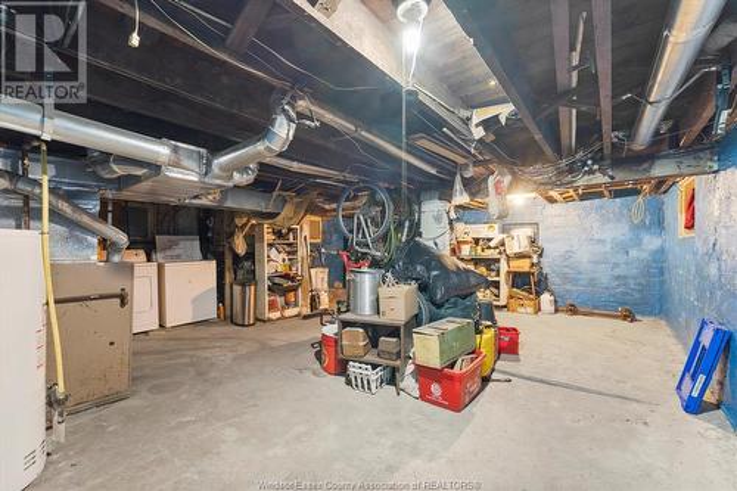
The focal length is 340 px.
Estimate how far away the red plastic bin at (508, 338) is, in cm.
400.8
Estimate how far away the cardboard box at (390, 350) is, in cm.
310.5
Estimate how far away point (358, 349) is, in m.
3.24
